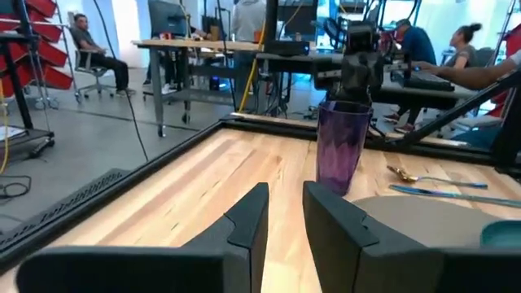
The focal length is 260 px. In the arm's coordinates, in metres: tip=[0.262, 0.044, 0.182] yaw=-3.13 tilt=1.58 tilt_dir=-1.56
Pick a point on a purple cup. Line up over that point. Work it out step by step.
Purple cup: pixel (344, 116)
Where the gripper would land: below the image
Error right in the image ≈ 0.117 m
Error up in the image ≈ 0.307 m
Image right, in the arm's axes = (cos(yaw), sin(yaw)) = (cos(-3.13), sin(-3.13)) = (-1.000, -0.012)
Image up, in the arm's axes = (-sin(yaw), cos(yaw)) = (0.012, -1.000)
Move = error right × image right + error up × image up = 0.117 × (-1.000, -0.012) + 0.307 × (0.012, -1.000) = (-0.113, -0.308) m
New position = tip + move = (0.262, 0.044) + (-0.113, -0.308) = (0.149, -0.264) m
Distance to move = √((-0.113)² + (-0.308)²) = 0.328 m
Lined up to begin with (within 0.02 m)? 0.328 ≥ 0.02, so no
